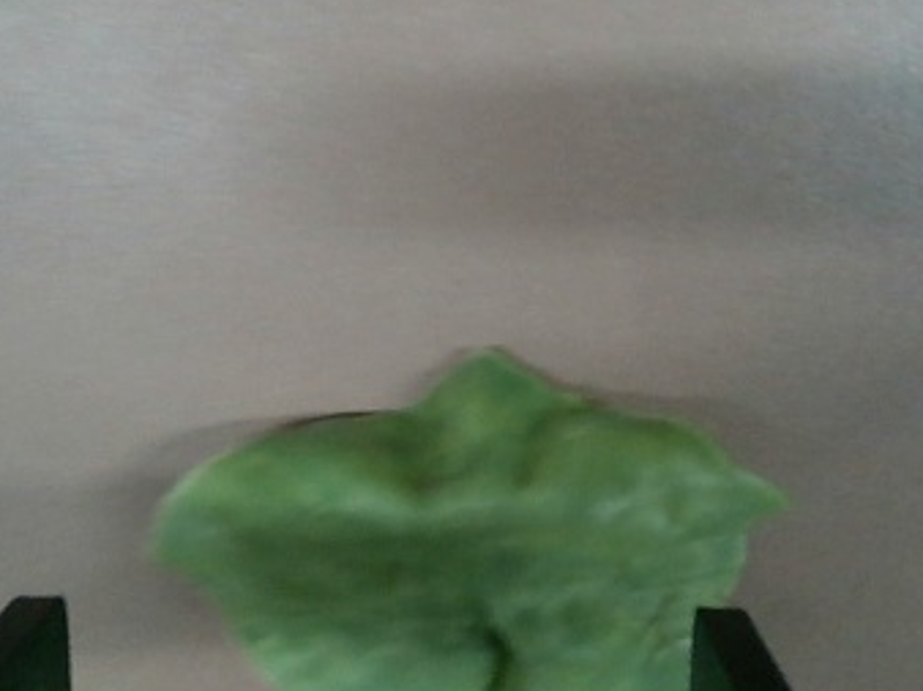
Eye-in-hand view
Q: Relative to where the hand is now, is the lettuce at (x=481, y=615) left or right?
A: right
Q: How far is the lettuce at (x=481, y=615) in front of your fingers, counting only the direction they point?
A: about 4.3cm
